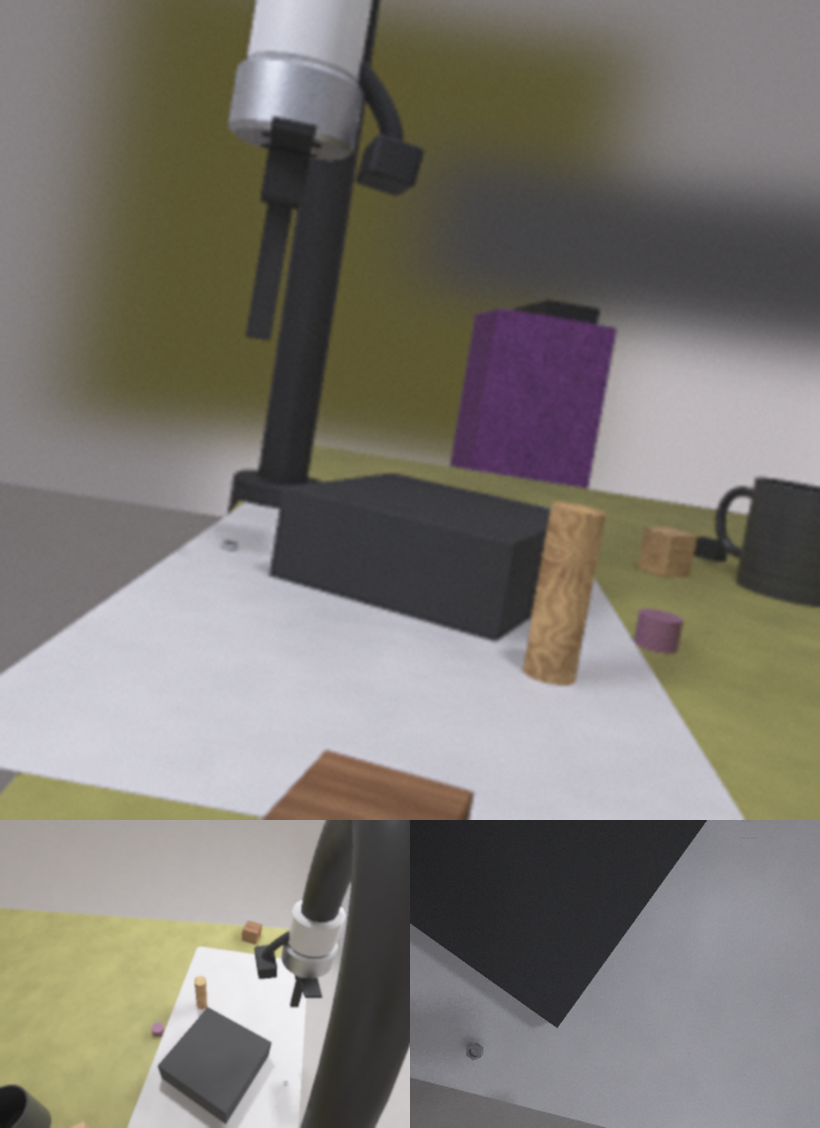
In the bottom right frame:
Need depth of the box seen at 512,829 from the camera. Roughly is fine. That's 19 centimetres.
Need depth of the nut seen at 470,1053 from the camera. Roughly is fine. That's 24 centimetres.
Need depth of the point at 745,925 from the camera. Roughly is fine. That's 25 centimetres.
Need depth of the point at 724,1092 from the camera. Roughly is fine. That's 25 centimetres.
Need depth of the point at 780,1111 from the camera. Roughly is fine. That's 25 centimetres.
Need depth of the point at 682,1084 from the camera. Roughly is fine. That's 25 centimetres.
